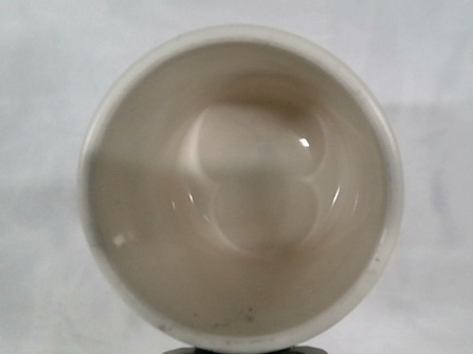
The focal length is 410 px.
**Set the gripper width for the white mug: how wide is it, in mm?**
103

